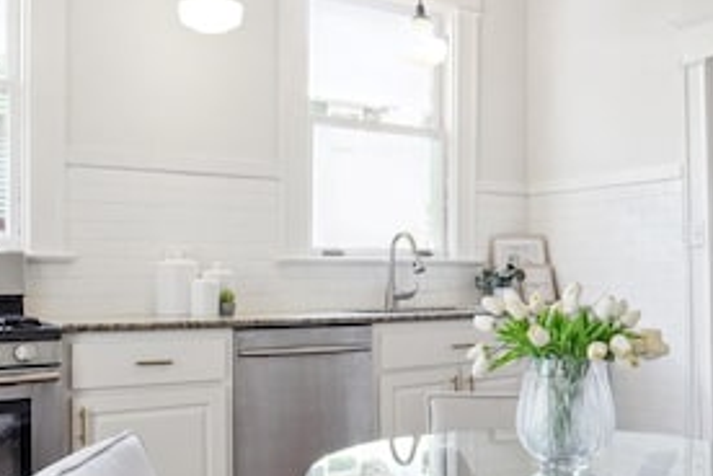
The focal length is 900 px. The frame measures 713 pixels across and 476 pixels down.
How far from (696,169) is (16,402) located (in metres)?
3.01

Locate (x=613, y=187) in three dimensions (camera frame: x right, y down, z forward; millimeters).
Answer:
(1344, -263, 4534)

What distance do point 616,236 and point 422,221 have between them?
1.04 metres

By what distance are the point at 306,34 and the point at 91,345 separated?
1889 mm

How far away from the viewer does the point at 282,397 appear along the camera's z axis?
368cm

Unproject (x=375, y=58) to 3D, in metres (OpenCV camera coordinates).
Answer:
(0.12, -0.94, 4.75)

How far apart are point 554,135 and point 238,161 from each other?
1.80 m

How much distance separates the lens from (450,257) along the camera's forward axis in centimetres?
484

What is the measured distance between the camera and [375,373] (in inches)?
154

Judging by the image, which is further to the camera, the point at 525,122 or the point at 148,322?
the point at 525,122

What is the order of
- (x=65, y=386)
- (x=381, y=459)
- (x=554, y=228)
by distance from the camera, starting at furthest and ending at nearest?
(x=554, y=228), (x=65, y=386), (x=381, y=459)

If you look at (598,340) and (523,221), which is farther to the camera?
(523,221)

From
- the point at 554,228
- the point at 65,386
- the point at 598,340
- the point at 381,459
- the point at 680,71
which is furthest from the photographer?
the point at 554,228

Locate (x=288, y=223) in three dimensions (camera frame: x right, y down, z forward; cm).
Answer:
(-31, -7, 436)

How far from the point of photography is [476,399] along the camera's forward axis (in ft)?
8.44

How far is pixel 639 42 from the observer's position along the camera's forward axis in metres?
4.41

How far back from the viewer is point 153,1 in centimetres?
410

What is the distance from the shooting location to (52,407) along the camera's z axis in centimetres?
325

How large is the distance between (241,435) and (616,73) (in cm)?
261

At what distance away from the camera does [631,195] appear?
14.5 ft

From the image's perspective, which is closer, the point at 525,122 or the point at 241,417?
the point at 241,417

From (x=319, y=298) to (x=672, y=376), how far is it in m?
1.77

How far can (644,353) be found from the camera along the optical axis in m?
1.72
